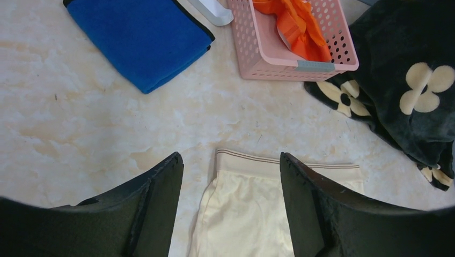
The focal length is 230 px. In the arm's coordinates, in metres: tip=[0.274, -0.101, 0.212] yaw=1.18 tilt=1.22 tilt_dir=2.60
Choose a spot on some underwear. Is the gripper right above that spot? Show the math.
Underwear: pixel (242, 225)
Spot straight below the gripper: (177, 182)
Gap right in the image ≈ 0.099 m
Gap up in the image ≈ -0.057 m
Image right, in the arm's axes = (cos(yaw), sin(yaw)) = (cos(1.18), sin(1.18)) = (0.381, 0.925)
Image up, in the arm's axes = (-sin(yaw), cos(yaw)) = (-0.925, 0.381)
Move = gap right * image right + gap up * image up = 0.099 * (0.381, 0.925) + (-0.057) * (-0.925, 0.381) = (0.090, 0.070) m
Goal = tip + move = (0.274, -0.101) + (0.090, 0.070) = (0.364, -0.031) m
Length of the move = sqrt(0.090^2 + 0.070^2) = 0.114 m
Lined up (within 0.02 m)? 0.114 >= 0.02, so no
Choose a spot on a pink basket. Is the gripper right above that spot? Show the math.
Pink basket: pixel (269, 62)
Spot straight below the gripper: (177, 182)
Gap right in the image ≈ 0.104 m
Gap up in the image ≈ 0.166 m
Image right, in the arm's axes = (cos(yaw), sin(yaw)) = (cos(1.18), sin(1.18)) = (0.381, 0.925)
Image up, in the arm's axes = (-sin(yaw), cos(yaw)) = (-0.925, 0.381)
Move = gap right * image right + gap up * image up = 0.104 * (0.381, 0.925) + 0.166 * (-0.925, 0.381) = (-0.114, 0.159) m
Goal = tip + move = (0.274, -0.101) + (-0.114, 0.159) = (0.160, 0.058) m
Length of the move = sqrt((-0.114)^2 + 0.159^2) = 0.196 m
Lined up (within 0.02 m)? 0.196 >= 0.02, so no
